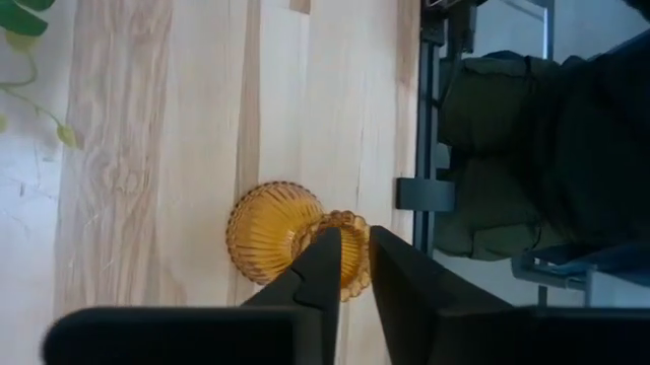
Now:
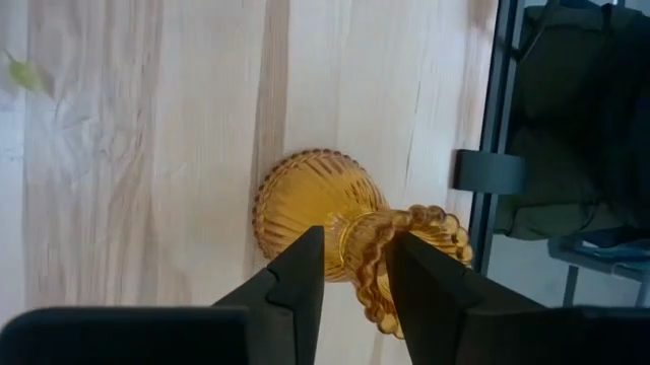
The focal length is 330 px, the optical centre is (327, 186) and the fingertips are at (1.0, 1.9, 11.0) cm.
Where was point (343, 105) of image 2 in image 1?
[304, 147]
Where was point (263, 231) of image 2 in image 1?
[235, 247]
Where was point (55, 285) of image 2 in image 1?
[77, 295]
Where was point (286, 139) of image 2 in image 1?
[260, 174]
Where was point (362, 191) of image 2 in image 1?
[310, 212]
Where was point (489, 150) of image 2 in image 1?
[422, 177]
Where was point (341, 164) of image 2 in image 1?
[295, 192]
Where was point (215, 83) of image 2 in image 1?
[205, 134]
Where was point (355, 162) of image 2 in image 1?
[307, 190]
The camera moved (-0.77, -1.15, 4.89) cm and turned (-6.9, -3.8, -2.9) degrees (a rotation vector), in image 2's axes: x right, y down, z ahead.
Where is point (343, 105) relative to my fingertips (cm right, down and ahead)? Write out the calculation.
In image 1: (304, 147)
Lens distortion: small, but the parallax is too slight for a reliable depth
Estimated depth: about 17.4 cm
Right of the camera = (x - centre x) * depth / focal length = (343 - 327) * 17.4 / 330 = 0.8 cm
Down from the camera = (y - centre y) * depth / focal length = (105 - 186) * 17.4 / 330 = -4.3 cm
Offset = (right, down, depth) - fingertips = (0.8, -4.3, 17.4) - (1.0, 1.9, 11.0) = (-0.2, -6.2, 6.4) cm
Would the fingertips close on that exact spot? no
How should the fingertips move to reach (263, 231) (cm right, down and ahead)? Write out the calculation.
In image 1: (235, 247)
Lens distortion: small
Without the rotation = (235, 247) rotated by (6.9, 3.8, 2.9) degrees = (257, 202)
Parallax in y = 202 - 231 = -29 px
Pixels from centre = 202 - 186 = 16 px
Depth = (focal length * move down - pixels from centre * move ahead) / parallax = (330 * (-1.15) - 16 * 4.89) / (-29) = (-379.5 - 78.24) / (-29) = -457.74 / (-29) = 15.8 cm
Right of the camera = (x - centre x) * depth / focal length = (263 - 327) * 15.8 / 330 = -3.1 cm
Down from the camera = (y - centre y) * depth / focal length = (231 - 186) * 15.8 / 330 = 2.2 cm
Offset = (right, down, depth) - fingertips = (-3.1, 2.2, 15.8) - (1.0, 1.9, 11.0) = (-4.1, 0.3, 4.8) cm
Would the fingertips close on that exact spot? no
